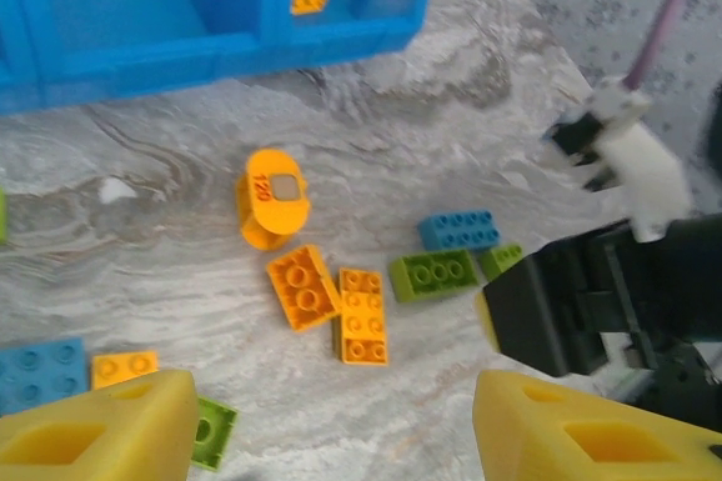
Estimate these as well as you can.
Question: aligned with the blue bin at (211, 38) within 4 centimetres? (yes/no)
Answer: no

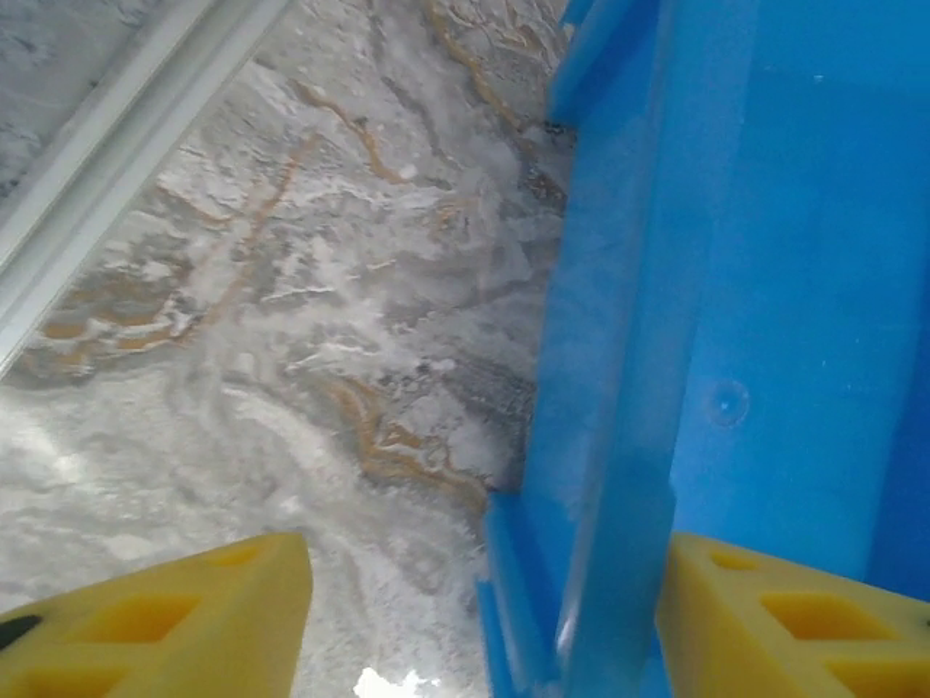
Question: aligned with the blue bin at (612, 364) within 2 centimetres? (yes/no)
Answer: no

